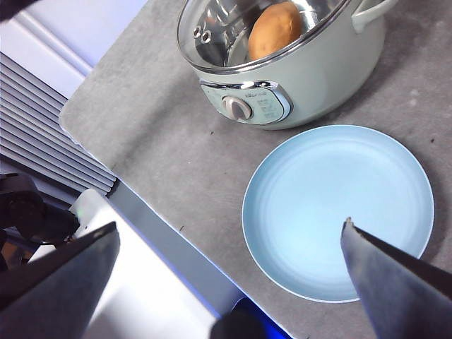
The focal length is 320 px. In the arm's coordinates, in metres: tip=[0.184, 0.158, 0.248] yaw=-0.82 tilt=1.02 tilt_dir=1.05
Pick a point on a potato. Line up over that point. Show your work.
Potato: pixel (275, 30)
Going straight down, the gripper lands at: (333, 317)
Offset right in the picture ~ 0.002 m
Offset up in the picture ~ 0.303 m
Picture right, in the arm's axes = (cos(yaw), sin(yaw)) = (cos(-0.82), sin(-0.82)) = (0.682, -0.731)
Picture up, in the arm's axes = (-sin(yaw), cos(yaw)) = (0.731, 0.682)
Move = offset right * picture right + offset up * picture up = 0.002 * (0.682, -0.731) + 0.303 * (0.731, 0.682) = (0.223, 0.205) m
Target = tip + move = (0.184, 0.158) + (0.223, 0.205) = (0.407, 0.363) m
Length of the move = sqrt(0.223**2 + 0.205**2) = 0.303 m
Lined up to begin with (within 0.02 m)? 0.303 >= 0.02, so no
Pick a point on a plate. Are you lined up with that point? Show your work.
Plate: pixel (338, 212)
Going straight down, the gripper lands at: (333, 317)
Offset right in the picture ~ 0.025 m
Offset up in the picture ~ 0.103 m
Picture right, in the arm's axes = (cos(yaw), sin(yaw)) = (cos(-0.82), sin(-0.82)) = (0.682, -0.731)
Picture up, in the arm's axes = (-sin(yaw), cos(yaw)) = (0.731, 0.682)
Move = offset right * picture right + offset up * picture up = 0.025 * (0.682, -0.731) + 0.103 * (0.731, 0.682) = (0.092, 0.052) m
Target = tip + move = (0.184, 0.158) + (0.092, 0.052) = (0.276, 0.210) m
Length of the move = sqrt(0.092**2 + 0.052**2) = 0.106 m
Lined up (within 0.02 m)? 0.106 >= 0.02, so no
